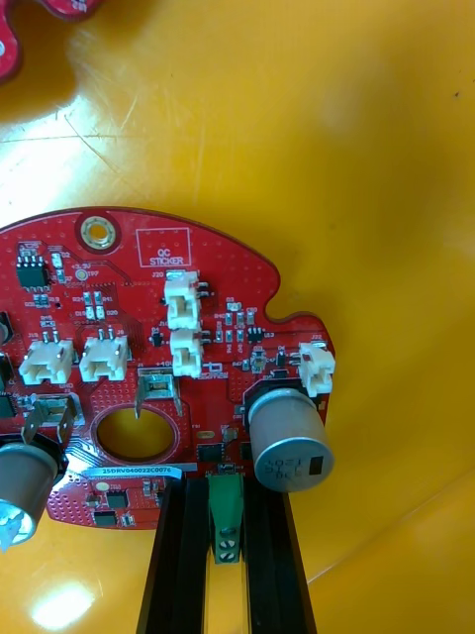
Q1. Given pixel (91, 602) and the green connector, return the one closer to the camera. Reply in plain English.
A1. Of pixel (91, 602) and the green connector, the camera is closer to the green connector.

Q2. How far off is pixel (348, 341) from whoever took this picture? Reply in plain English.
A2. Looking through the camera, pixel (348, 341) is about 9.5 cm away.

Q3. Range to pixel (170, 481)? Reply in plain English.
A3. Seen from the camera, pixel (170, 481) lies at a depth of 9.8 cm.

